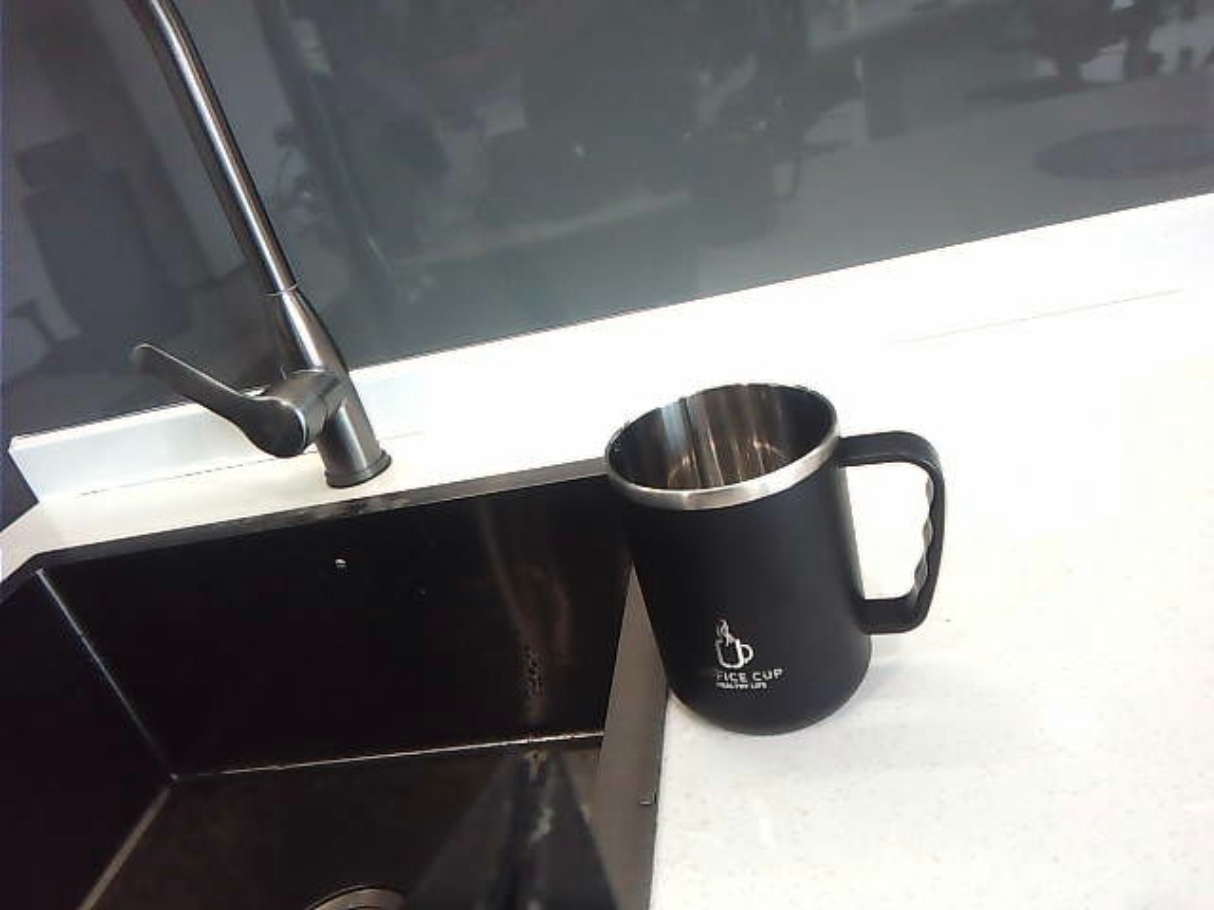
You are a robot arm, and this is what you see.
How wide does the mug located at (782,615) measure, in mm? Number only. 109
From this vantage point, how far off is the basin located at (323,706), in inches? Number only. 25
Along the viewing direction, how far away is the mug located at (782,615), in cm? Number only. 29
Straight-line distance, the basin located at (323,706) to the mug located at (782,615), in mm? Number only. 450
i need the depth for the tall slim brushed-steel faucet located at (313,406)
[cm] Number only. 56
